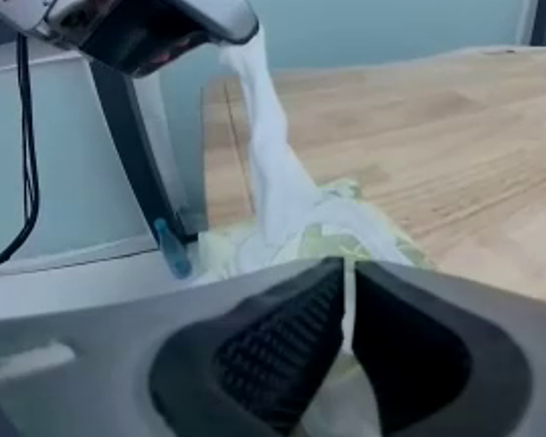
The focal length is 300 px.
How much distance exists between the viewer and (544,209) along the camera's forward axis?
209 mm

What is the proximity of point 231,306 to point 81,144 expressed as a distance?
105.6 centimetres

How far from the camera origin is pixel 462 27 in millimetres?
886

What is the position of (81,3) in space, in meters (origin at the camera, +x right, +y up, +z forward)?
(-0.123, 0.115, 0.145)

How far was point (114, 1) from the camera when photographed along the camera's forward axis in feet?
0.559

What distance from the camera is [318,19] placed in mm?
785

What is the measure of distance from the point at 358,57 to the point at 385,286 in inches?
39.96

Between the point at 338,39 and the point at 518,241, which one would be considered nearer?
the point at 518,241

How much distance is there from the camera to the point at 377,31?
844 mm

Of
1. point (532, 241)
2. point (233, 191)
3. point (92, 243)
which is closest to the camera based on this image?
point (532, 241)

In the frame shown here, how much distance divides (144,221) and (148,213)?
0.149 metres

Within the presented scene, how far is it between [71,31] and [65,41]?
0.043ft

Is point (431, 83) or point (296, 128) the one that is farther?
point (431, 83)

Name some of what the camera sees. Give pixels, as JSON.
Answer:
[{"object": "wet wipe", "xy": [267, 118]}]

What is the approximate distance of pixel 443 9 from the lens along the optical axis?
0.821 meters

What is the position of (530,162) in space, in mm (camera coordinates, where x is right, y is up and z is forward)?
(271, 40, 253)

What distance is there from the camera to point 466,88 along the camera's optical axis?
0.405 m

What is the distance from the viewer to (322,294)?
4.06 inches
